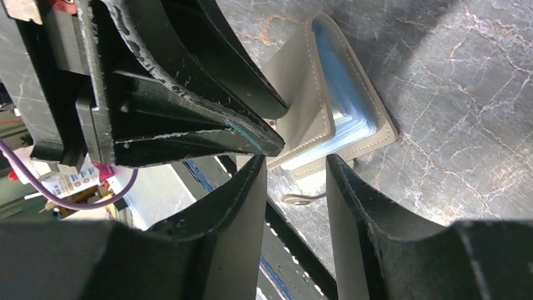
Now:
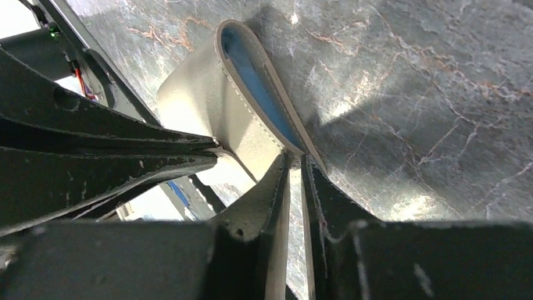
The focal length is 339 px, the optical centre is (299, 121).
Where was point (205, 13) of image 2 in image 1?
[293, 11]
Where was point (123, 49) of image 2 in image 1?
hidden
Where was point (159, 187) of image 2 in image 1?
[187, 190]
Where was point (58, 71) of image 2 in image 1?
hidden
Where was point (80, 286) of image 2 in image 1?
on the gripper
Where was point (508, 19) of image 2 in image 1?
out of view
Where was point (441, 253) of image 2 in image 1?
on the gripper
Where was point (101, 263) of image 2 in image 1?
on the gripper
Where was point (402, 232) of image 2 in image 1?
on the gripper
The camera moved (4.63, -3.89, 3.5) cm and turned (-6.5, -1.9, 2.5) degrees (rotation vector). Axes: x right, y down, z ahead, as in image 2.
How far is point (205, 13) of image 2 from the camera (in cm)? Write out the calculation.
In image 1: (293, 11)
Lens distortion: small
Without the rotation = (293, 11) rotated by (6.5, 1.9, -2.5) degrees = (298, -33)
Disparity in x = 298 − 205 = 93 px
Pixels from centre = 298 − 299 = -1 px
Depth = (focal length × move right − pixels from centre × move ahead) ÷ disparity = (339 × 4.63 − (-1) × 3.5) ÷ 93 = (1569.57 − (-3.5)) ÷ 93 = 1573.07 ÷ 93 = 16.9 cm
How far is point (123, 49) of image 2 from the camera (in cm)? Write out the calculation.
In image 1: hidden, so can't triangulate
Depth by eye ≈ 29.1 cm
